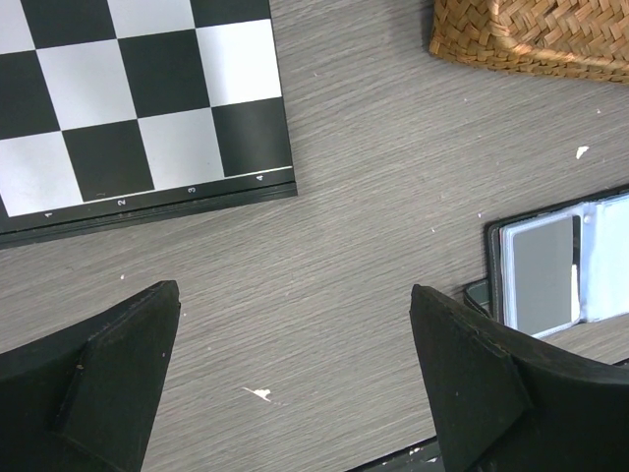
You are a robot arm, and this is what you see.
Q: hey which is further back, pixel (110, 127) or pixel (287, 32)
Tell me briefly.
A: Pixel (287, 32), I'd say.
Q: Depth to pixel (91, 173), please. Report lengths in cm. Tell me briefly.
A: I'd say 20.5 centimetres.
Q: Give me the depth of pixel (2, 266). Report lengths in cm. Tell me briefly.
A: Roughly 24.5 centimetres.
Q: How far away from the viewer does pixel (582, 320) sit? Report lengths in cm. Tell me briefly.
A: Estimated at 33.2 centimetres.
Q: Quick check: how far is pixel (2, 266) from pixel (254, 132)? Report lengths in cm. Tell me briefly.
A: The distance is about 17.4 centimetres.
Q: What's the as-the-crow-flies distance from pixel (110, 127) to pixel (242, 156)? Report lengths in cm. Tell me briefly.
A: Approximately 6.4 centimetres.
